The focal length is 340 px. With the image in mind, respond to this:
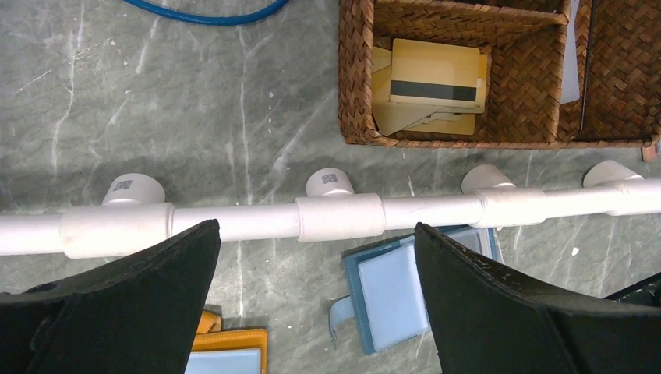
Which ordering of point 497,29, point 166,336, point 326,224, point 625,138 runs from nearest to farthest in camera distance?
1. point 166,336
2. point 326,224
3. point 497,29
4. point 625,138

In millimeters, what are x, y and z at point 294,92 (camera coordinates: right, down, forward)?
(-30, -82, 285)

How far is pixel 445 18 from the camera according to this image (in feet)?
0.801

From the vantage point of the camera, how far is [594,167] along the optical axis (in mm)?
348

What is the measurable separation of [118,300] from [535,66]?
0.313 metres

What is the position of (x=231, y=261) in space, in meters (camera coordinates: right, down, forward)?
(-0.086, 0.063, 0.293)

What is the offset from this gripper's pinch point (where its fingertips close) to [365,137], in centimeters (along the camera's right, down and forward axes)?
(3.2, -5.4, 8.9)

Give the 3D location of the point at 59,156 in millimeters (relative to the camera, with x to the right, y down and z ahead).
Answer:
(-206, -25, 254)

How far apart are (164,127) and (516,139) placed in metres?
0.295

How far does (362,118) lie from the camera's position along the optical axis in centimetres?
23.5

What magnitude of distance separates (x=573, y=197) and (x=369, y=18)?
238mm

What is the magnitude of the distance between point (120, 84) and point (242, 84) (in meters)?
0.092

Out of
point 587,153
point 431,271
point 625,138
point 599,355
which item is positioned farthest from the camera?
point 587,153

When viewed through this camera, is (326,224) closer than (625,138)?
Yes

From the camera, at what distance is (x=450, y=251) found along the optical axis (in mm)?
106

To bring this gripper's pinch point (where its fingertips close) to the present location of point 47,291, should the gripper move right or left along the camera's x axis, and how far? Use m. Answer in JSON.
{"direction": "left", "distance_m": 0.056}

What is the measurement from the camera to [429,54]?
0.297 metres

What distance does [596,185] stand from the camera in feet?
1.023

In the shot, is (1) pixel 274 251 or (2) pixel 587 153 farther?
(2) pixel 587 153

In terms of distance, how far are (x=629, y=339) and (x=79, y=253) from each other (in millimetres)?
258

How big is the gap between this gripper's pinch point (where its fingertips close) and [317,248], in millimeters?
164

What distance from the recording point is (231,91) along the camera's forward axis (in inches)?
10.79

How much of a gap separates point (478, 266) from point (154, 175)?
0.257 metres

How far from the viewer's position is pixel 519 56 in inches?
11.24

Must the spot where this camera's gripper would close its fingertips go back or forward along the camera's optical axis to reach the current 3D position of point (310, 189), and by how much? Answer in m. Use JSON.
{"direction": "forward", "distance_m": 0.122}

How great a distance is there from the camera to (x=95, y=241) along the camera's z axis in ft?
0.684

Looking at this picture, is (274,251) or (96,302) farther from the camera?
(274,251)
